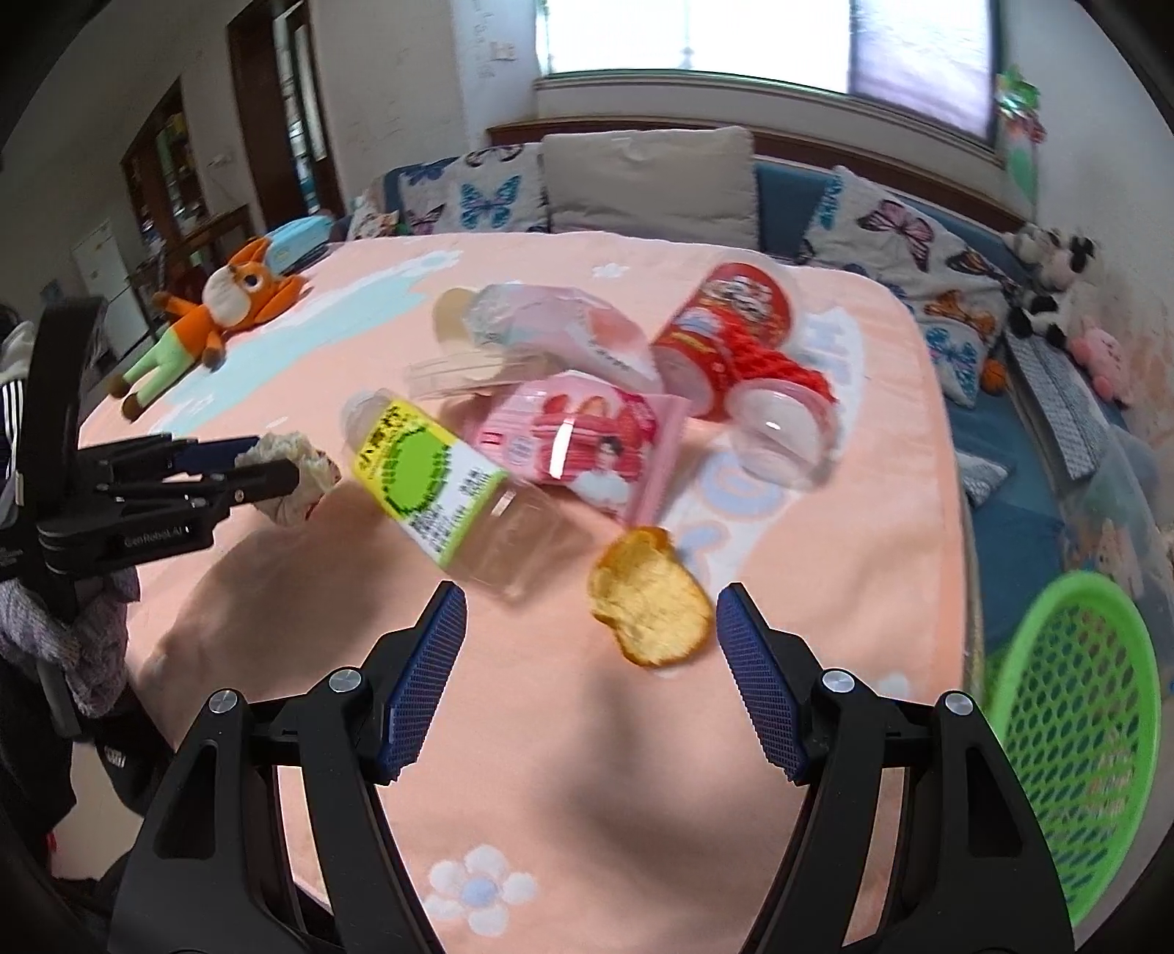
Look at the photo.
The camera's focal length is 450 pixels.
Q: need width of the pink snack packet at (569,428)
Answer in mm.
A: about 59mm
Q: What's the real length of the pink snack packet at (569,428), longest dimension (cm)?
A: about 10.9cm
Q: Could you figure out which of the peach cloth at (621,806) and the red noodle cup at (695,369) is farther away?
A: the red noodle cup
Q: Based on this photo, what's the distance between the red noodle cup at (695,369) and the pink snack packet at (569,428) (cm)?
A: about 8.7cm
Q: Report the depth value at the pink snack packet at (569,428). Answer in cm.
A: about 23.1cm
